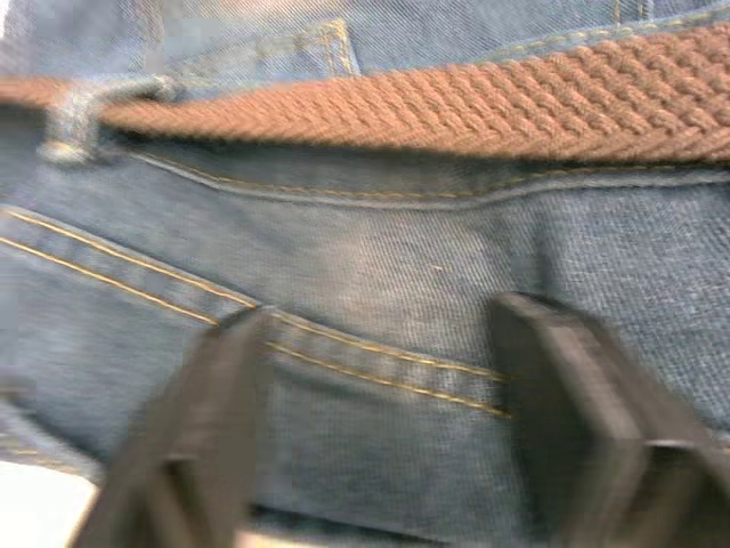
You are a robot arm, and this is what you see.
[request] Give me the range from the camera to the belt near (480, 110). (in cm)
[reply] 10.2 cm
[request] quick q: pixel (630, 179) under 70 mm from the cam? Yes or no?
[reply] no
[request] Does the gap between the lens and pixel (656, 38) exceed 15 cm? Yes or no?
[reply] no
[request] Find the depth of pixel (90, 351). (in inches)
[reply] 4.4 in
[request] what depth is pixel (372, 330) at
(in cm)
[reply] 10.3 cm
